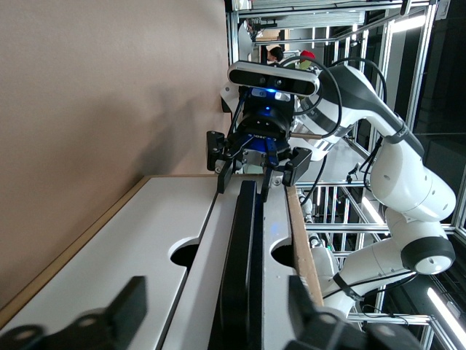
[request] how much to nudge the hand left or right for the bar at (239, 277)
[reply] Right: 1.3 cm
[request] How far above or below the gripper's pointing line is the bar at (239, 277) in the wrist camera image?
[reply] Up: 0.8 cm
